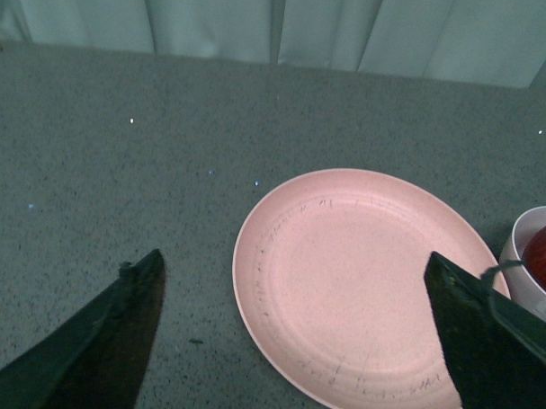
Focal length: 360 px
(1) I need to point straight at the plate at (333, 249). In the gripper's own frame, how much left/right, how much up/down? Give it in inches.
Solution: Shift 2.4 in to the right and 5.5 in down.
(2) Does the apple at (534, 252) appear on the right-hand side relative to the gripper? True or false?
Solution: True.
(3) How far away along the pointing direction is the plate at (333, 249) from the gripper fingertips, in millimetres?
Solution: Around 186 mm forward.
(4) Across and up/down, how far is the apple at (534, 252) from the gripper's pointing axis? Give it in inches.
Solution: The in-plane displacement from the gripper axis to the apple at (534, 252) amounts to 8.7 in to the right and 4.8 in down.
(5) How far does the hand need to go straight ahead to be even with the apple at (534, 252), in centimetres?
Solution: 15.6 cm ahead.
